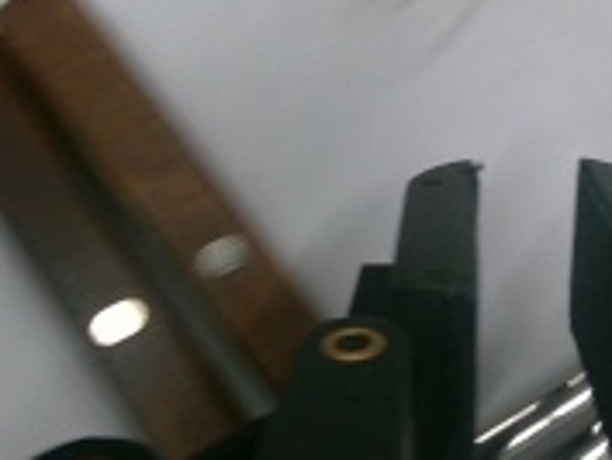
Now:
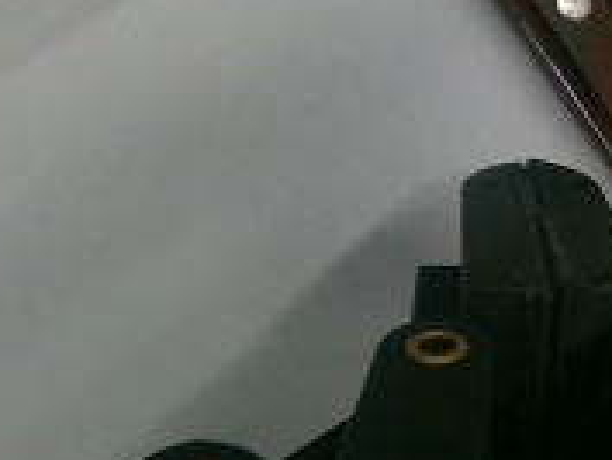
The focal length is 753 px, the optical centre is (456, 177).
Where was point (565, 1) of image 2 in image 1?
[103, 323]
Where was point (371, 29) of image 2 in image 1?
out of view
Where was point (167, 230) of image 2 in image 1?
out of view
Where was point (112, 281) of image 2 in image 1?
out of view
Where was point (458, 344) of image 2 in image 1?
on the gripper
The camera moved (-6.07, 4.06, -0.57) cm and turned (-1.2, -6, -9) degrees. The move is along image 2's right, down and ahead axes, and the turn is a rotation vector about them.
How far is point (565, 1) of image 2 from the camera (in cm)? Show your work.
Same point in image 1: (103, 323)
Lens distortion: small
Corrected for the turn = (103, 323) rotated by (1.2, 6, 9) degrees = (180, 253)
Shift in x = 180 - 565 = -385 px
Pixels from centre = 180 - 456 = -276 px
Depth = (focal length * move right - pixels from centre * move ahead) / shift = (753 * (-6.07) - (-276) * (-0.57)) / (-385) = (-4570.71 - 157.32) / (-385) = -4728.03 / (-385) = 12.3 cm
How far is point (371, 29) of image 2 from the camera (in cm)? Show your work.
Same point in image 1: out of view, so can't triangulate
Depth ≈ 13.2 cm
